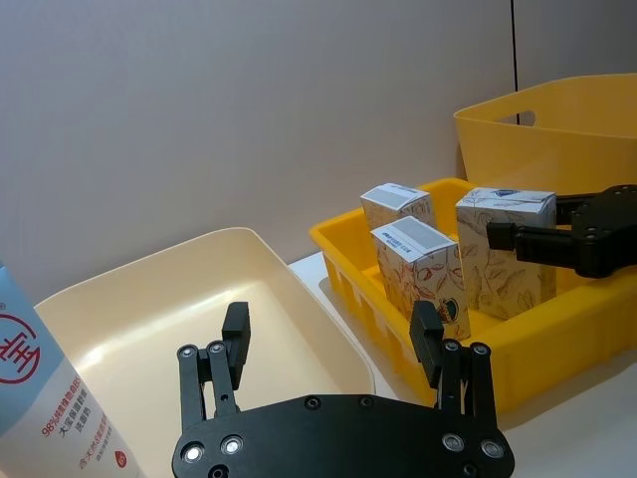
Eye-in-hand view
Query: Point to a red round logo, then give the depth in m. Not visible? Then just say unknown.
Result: [18, 351], 0.20 m
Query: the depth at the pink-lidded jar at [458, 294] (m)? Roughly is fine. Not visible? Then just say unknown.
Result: unknown
